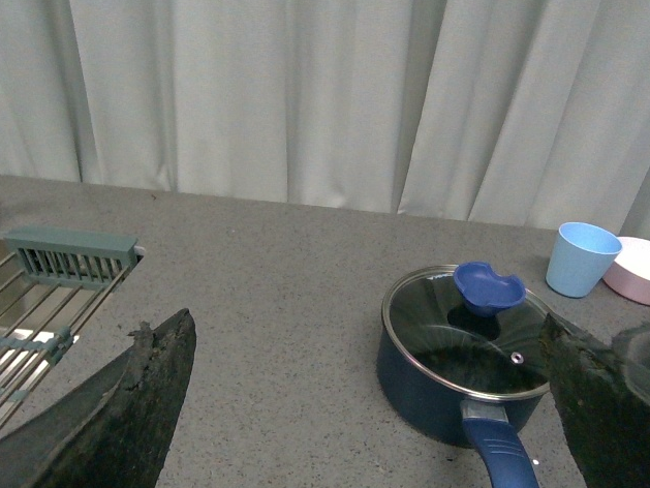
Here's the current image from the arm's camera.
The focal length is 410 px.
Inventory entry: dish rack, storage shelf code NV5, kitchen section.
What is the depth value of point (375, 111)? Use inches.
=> 24.8
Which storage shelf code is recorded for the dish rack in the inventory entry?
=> The recorded storage shelf code for the dish rack is NV5.
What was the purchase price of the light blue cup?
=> The price of the light blue cup cannot be determined from the photograph.
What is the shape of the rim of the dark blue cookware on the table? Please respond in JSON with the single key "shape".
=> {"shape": "round"}
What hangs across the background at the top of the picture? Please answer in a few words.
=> A pale grey curtain
